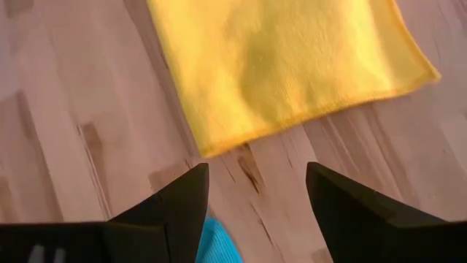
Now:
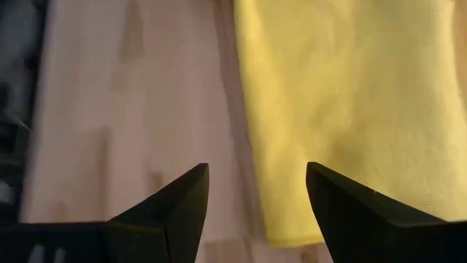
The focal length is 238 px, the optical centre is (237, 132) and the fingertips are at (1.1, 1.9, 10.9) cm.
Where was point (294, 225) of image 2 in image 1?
[216, 130]
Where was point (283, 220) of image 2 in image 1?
[206, 129]
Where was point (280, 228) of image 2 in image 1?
[204, 137]
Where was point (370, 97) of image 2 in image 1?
out of view
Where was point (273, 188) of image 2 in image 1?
[192, 100]
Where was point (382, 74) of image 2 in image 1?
out of view
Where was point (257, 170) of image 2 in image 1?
[178, 91]
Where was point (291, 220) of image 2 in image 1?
[213, 127]
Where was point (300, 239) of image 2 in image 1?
[224, 140]
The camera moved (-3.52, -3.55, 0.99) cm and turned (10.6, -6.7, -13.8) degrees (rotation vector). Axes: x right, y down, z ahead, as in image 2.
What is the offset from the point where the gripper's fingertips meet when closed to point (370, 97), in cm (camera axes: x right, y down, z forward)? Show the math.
Match in image 1: out of view, so can't triangulate
Estimated depth ≈ 19.3 cm
Right of the camera = (x − centre x) × depth / focal length = (370 − 237) × 19.3 / 238 = 10.8 cm
Down from the camera = (y − centre y) × depth / focal length = (97 − 132) × 19.3 / 238 = -2.8 cm
Offset = (right, down, depth) − fingertips = (10.8, -2.8, 19.3) − (1.1, 1.9, 10.9) = (9.7, -4.7, 8.4) cm
If I closed now, would that point be between the fingertips? no
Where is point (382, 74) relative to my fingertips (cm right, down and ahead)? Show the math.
Match in image 1: out of view, so can't triangulate
Estimated depth ≈ 19.6 cm
Right of the camera ≈ 12.1 cm
Down from the camera ≈ -4.9 cm
Offset = (right, down, depth) − fingertips = (12.1, -4.9, 19.6) − (1.1, 1.9, 10.9) = (11.0, -6.8, 8.7) cm
If I closed now, would that point be between the fingertips? no
